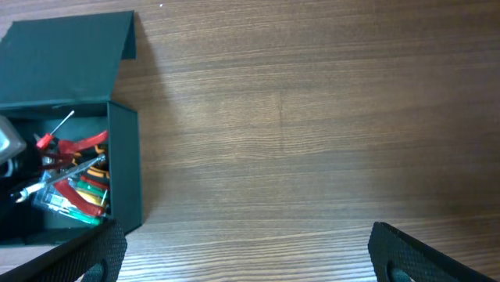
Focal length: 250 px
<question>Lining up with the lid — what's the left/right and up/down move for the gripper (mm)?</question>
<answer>Just 272 millimetres to the left and 34 millimetres up.</answer>
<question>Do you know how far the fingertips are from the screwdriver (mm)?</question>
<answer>Close to 399 millimetres.</answer>
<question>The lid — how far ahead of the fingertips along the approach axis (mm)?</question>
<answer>313 millimetres forward.</answer>
